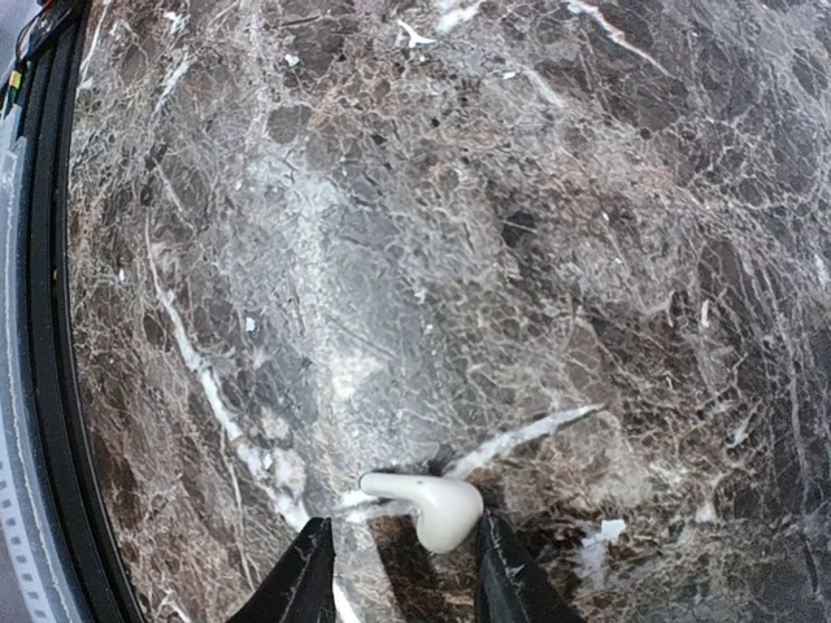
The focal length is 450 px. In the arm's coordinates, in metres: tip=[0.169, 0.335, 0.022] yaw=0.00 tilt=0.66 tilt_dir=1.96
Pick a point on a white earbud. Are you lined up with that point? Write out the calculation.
White earbud: at (448, 502)
Spot straight below the gripper: (414, 528)
Gap right in the picture ~ 0.009 m
Gap up in the picture ~ 0.008 m
Picture right, in the arm's axes = (cos(yaw), sin(yaw)) = (cos(0.00), sin(0.00)) = (1.000, 0.000)
Picture up, in the arm's axes = (-sin(yaw), cos(yaw)) = (0.000, 1.000)
Move = gap right * picture right + gap up * picture up = 0.009 * (1.000, 0.000) + 0.008 * (0.000, 1.000) = (0.009, 0.008) m
Target = tip + move = (0.169, 0.335) + (0.009, 0.008) = (0.178, 0.343) m
Length of the move = sqrt(0.009**2 + 0.008**2) = 0.012 m
Lined up (within 0.02 m)? 0.012 < 0.02, so yes
